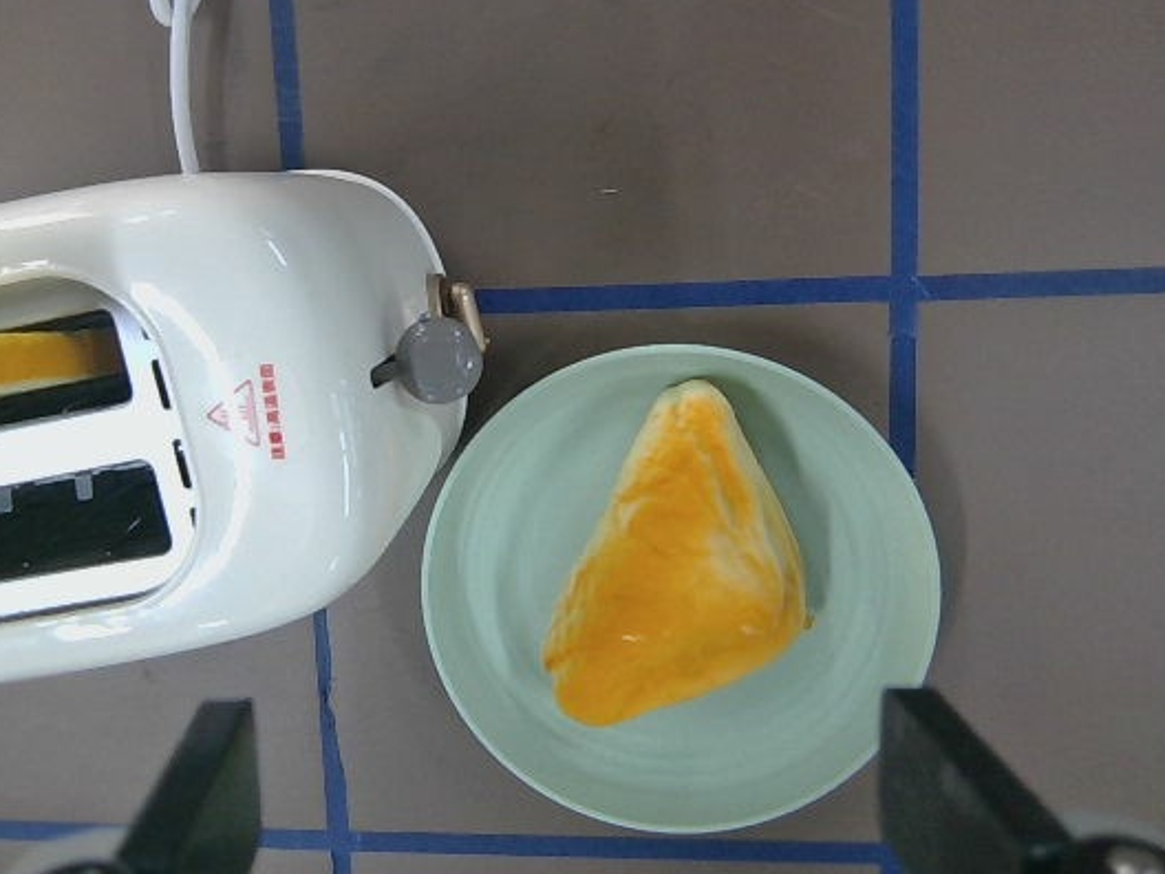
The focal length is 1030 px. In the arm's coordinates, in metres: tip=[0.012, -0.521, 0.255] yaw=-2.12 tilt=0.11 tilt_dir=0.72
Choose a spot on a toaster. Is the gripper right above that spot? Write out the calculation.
Toaster: pixel (188, 497)
Going straight down, the gripper lands at: (586, 438)
Error right in the image: about -0.102 m
Error up in the image: about 0.010 m, after correcting for the viewing angle (in raw pixels, the point is below the landing spot)
Image right, in the arm's axes = (cos(yaw), sin(yaw)) = (cos(-2.12), sin(-2.12)) = (-0.522, -0.853)
Image up, in the arm's axes = (-sin(yaw), cos(yaw)) = (0.853, -0.522)
Move = error right * image right + error up * image up = -0.102 * (-0.522, -0.853) + 0.010 * (0.853, -0.522) = (0.062, 0.082) m
Target = tip + move = (0.012, -0.521) + (0.062, 0.082) = (0.074, -0.439) m
Distance to move = sqrt(0.062^2 + 0.082^2) = 0.103 m
Lined up (within 0.02 m)? 0.103 >= 0.02, so no
